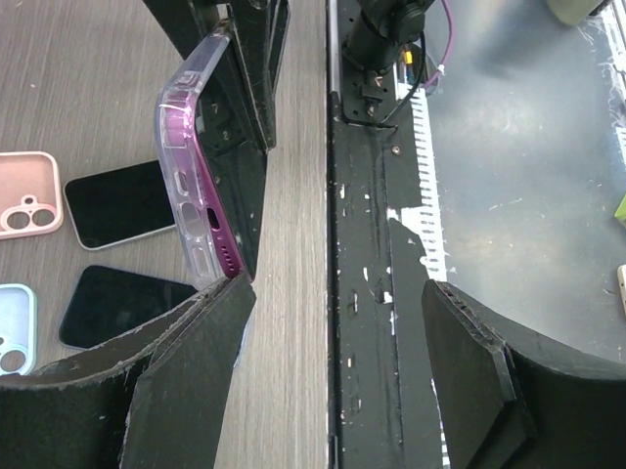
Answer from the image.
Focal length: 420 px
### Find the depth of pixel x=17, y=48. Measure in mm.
426 mm

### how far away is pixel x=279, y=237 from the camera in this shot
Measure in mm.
432 mm

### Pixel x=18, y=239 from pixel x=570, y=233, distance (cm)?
60.7 cm

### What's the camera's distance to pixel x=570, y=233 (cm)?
52.9 cm

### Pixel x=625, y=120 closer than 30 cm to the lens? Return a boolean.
false

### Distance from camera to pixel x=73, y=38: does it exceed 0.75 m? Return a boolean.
false

